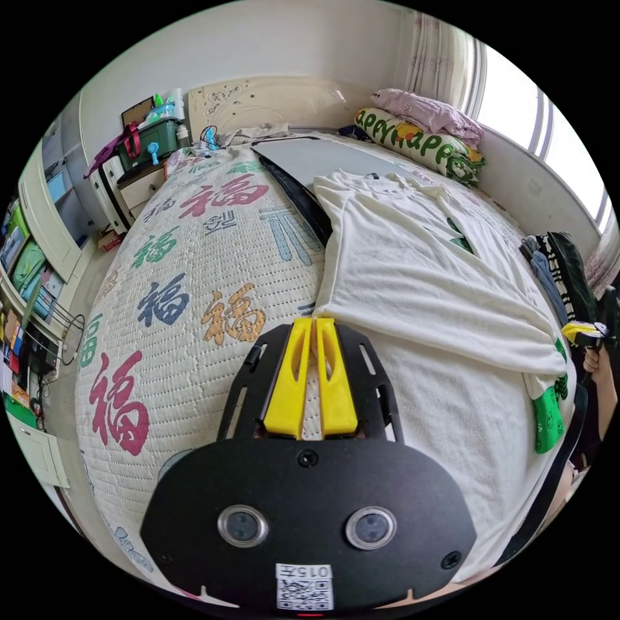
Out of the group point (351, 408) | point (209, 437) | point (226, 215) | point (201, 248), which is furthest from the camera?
point (226, 215)

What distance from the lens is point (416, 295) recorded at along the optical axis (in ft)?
0.66

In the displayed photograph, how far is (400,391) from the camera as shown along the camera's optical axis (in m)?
0.15

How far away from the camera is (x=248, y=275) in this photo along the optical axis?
0.22m

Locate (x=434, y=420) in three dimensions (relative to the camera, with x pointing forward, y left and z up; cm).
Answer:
(13.4, -12.0, -10.2)

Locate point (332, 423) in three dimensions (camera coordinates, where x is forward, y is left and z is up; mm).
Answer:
(61, -8, -40)

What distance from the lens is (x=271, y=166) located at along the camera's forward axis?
47.4 centimetres

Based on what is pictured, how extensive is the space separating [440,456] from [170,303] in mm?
359

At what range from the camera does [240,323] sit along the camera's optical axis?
0.612ft

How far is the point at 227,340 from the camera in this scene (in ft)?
0.58

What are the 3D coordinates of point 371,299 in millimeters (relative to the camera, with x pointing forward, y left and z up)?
(197, -68, 19)

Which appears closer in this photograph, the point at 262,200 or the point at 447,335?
the point at 447,335

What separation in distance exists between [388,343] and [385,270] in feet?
0.33

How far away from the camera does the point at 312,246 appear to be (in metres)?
0.25

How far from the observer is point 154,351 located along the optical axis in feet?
0.54

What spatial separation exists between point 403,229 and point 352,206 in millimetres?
104

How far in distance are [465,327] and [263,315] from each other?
0.25 meters

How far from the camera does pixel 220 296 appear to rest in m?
0.20

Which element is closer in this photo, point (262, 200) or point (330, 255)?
point (330, 255)

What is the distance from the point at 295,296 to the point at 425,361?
15.9cm

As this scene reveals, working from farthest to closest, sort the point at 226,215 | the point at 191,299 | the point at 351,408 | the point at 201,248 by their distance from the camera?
the point at 226,215
the point at 201,248
the point at 191,299
the point at 351,408

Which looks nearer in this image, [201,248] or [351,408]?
[351,408]

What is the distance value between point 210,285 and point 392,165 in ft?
2.71
